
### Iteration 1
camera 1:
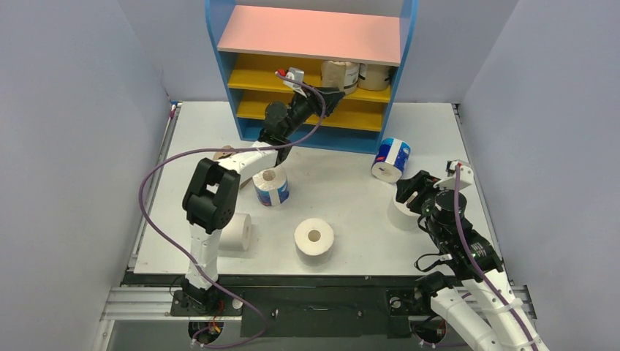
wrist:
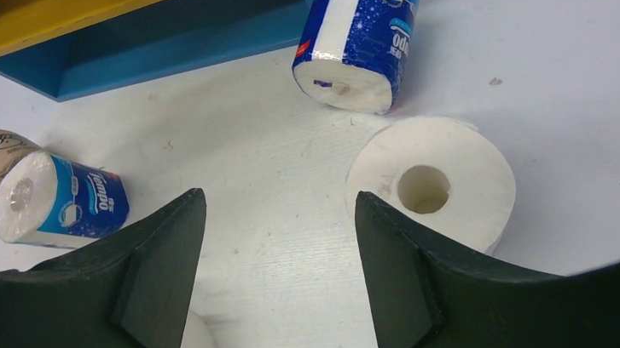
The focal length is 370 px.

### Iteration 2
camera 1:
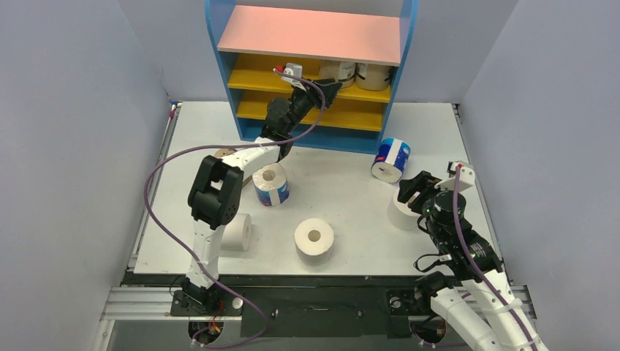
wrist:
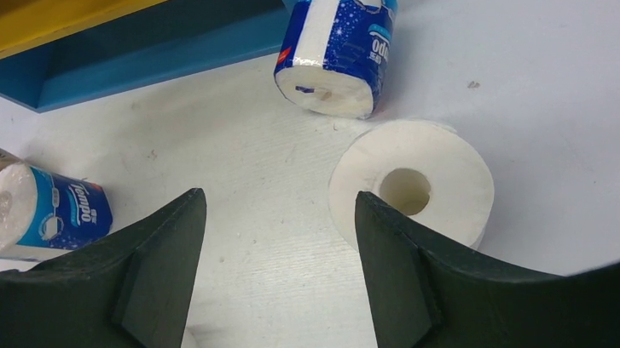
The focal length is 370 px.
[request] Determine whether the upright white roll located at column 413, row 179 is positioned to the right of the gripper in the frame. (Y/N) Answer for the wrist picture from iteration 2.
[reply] Y.
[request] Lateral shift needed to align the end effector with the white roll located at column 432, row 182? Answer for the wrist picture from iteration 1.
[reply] 11.4cm to the right, more or less.
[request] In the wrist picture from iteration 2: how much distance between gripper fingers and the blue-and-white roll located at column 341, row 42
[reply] That's about 21.5cm.
